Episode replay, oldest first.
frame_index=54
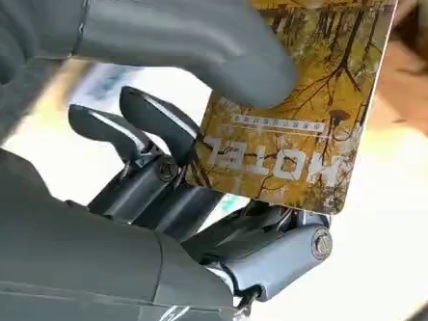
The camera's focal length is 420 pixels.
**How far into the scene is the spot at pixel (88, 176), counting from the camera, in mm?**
311 millimetres

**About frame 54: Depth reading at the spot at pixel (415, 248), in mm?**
392 millimetres

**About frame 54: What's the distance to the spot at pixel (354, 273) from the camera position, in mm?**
381 millimetres

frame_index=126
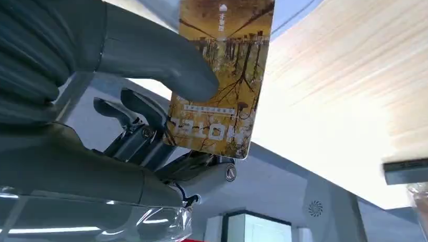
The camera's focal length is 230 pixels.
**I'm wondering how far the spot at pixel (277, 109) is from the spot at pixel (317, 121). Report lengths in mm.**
54 millimetres

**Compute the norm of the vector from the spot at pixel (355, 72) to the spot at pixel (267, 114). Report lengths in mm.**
99 millimetres

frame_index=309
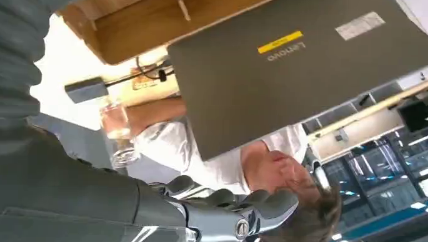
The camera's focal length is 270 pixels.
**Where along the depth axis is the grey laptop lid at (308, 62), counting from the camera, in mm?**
399 millimetres

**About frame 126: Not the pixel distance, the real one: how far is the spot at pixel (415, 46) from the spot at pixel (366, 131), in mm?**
120 millimetres

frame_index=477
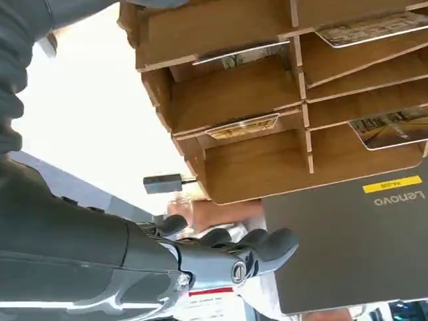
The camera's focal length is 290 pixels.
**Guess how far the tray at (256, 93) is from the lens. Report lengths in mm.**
227 millimetres

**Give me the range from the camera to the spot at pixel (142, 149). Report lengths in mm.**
444 millimetres

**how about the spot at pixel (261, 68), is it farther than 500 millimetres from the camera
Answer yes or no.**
no

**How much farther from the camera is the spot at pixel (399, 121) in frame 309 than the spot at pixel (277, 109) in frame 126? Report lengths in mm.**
2353 millimetres

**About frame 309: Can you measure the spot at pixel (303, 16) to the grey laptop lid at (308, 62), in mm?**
98 millimetres

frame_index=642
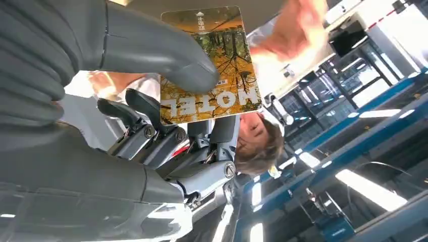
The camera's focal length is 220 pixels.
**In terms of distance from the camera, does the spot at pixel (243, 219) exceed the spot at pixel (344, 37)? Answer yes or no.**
yes

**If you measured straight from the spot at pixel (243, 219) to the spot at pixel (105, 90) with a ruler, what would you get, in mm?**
3870 millimetres

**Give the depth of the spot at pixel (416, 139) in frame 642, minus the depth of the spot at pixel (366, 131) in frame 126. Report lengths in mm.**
2867 millimetres

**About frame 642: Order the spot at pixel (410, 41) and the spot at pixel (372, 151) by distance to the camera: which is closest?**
the spot at pixel (372, 151)

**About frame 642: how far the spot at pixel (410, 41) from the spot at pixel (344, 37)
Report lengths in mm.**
2420 millimetres

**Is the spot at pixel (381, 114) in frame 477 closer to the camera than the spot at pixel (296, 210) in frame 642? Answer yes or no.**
yes

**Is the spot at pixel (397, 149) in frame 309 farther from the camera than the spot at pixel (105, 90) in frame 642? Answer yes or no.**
yes

